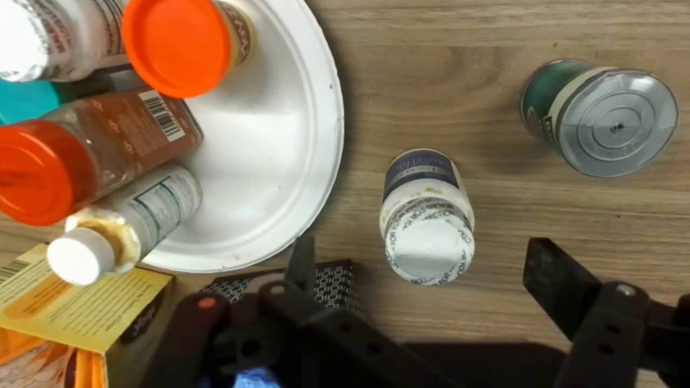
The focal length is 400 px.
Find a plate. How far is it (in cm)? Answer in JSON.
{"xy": [259, 140], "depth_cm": 25.6}
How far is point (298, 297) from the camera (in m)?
0.112
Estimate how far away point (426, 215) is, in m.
0.166
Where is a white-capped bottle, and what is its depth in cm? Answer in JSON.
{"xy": [427, 215], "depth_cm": 16.6}
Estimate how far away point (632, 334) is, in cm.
9.0
